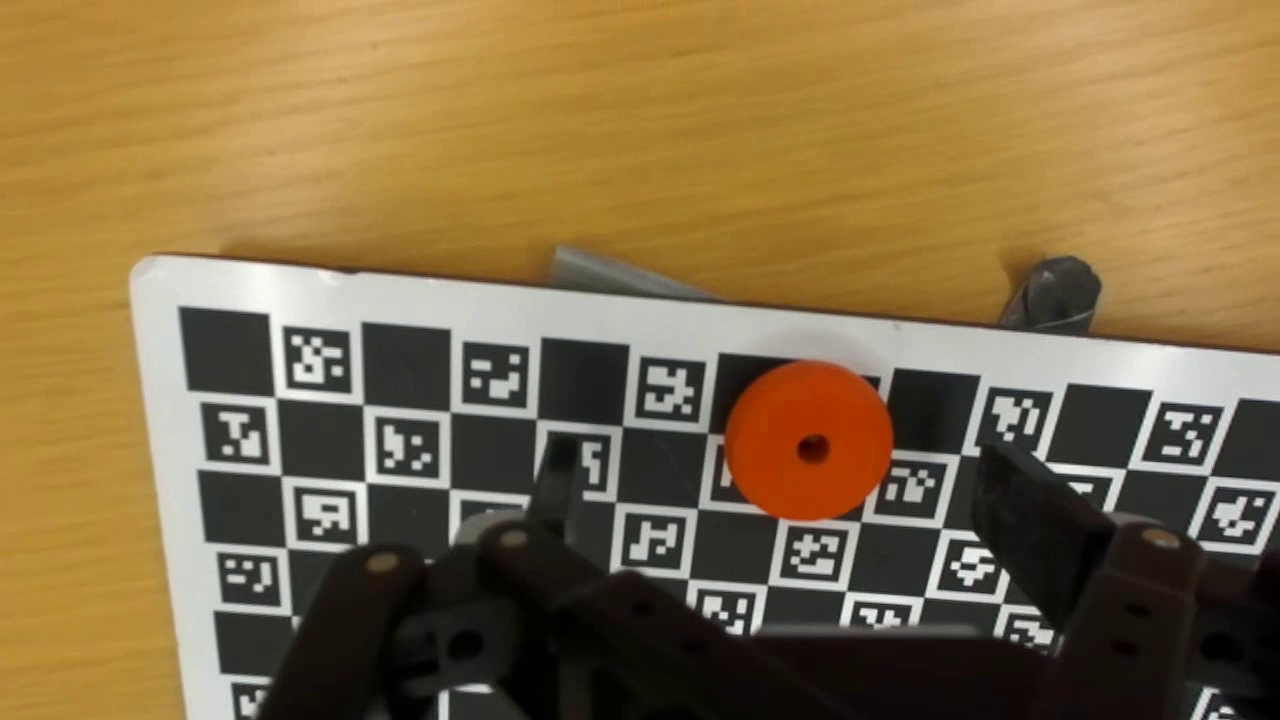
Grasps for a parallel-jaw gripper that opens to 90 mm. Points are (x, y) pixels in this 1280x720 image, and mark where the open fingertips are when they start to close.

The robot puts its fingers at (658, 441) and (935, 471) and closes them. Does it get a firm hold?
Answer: Yes

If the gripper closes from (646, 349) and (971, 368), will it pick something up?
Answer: No

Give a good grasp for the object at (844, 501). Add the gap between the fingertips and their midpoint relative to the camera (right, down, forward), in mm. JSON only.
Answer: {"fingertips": [[685, 485], [924, 376]], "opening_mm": 59, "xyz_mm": [36, 16, 167]}

